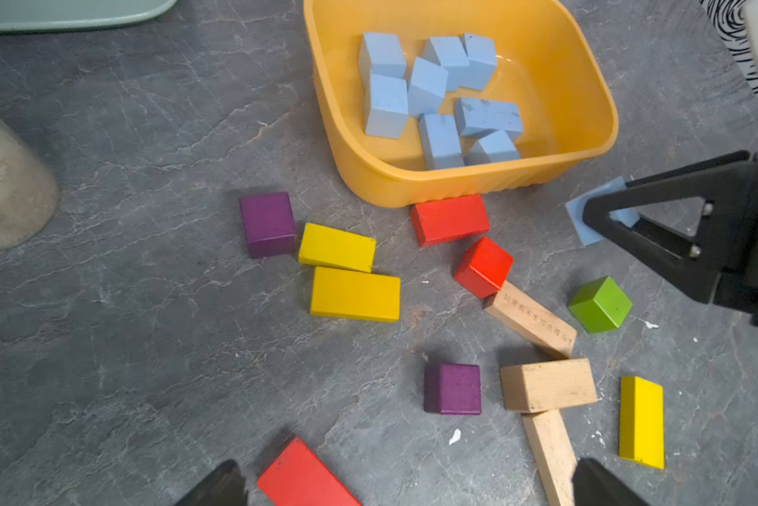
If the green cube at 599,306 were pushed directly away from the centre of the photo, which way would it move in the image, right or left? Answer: right
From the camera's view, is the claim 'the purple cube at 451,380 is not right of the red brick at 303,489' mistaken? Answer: yes
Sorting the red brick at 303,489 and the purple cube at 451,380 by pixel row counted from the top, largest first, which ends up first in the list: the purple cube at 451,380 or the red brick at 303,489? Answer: the red brick
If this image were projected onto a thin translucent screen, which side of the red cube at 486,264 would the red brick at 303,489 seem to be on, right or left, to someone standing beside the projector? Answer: left
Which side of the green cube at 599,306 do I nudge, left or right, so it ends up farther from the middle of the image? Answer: left
